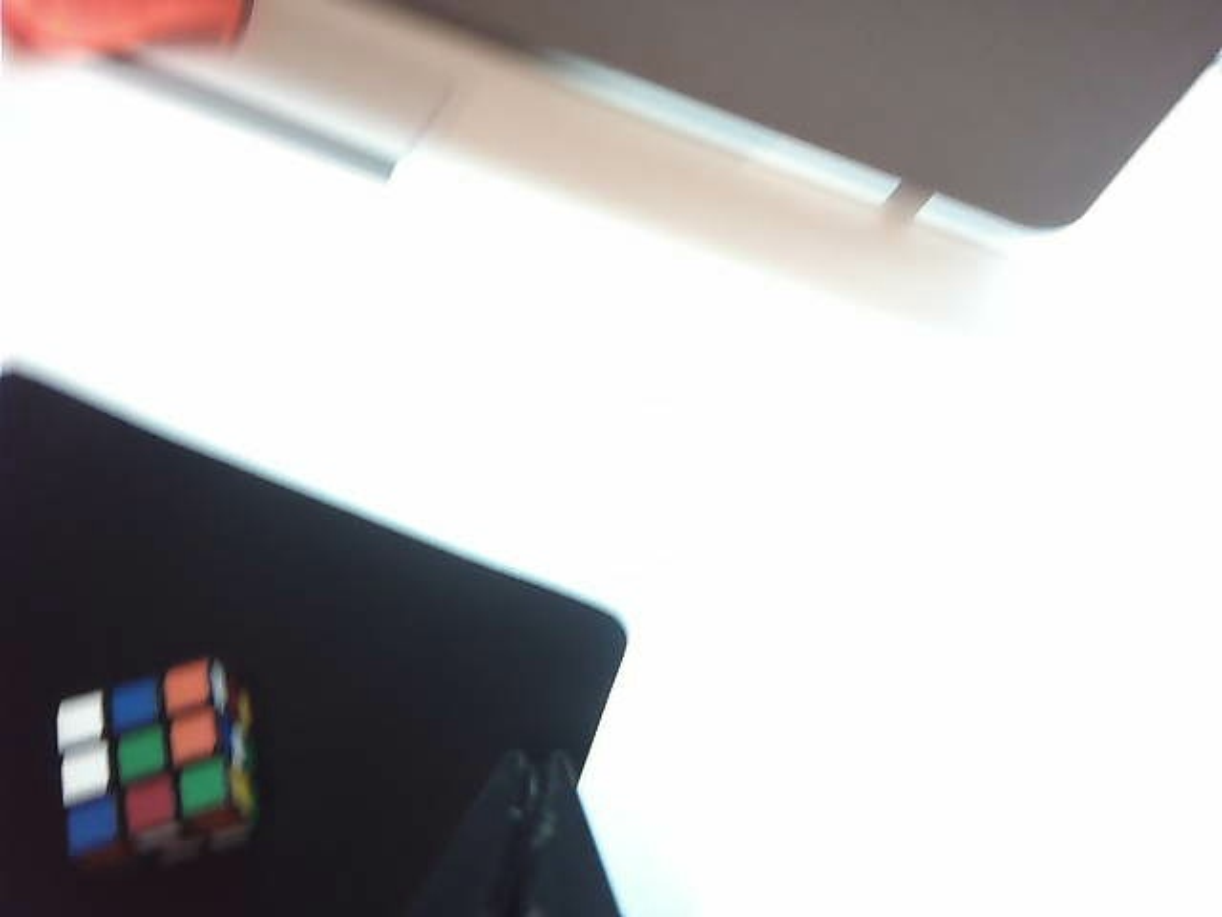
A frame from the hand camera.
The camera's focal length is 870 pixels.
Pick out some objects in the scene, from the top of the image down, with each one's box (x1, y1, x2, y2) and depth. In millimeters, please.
1. gray laptop: [393, 0, 1222, 227], 504 mm
2. black mat: [0, 374, 624, 917], 407 mm
3. colorful rubik's cube: [57, 659, 256, 865], 324 mm
4. red object: [126, 776, 176, 833], 318 mm

